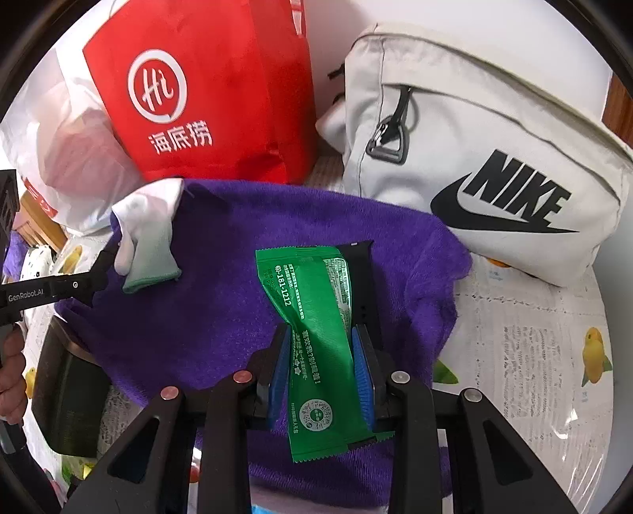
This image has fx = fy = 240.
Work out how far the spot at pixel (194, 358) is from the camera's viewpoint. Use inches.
6.4 inches
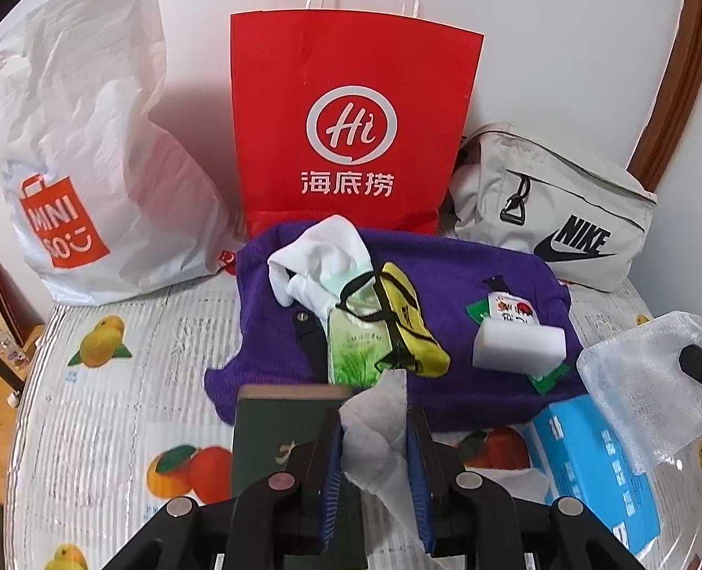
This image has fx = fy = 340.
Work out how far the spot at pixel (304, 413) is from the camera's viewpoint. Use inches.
7.8 inches
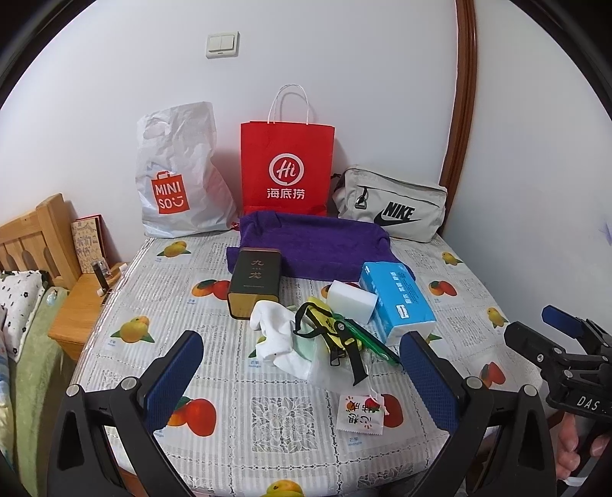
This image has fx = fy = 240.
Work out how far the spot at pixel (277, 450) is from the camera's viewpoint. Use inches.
8.3 inches
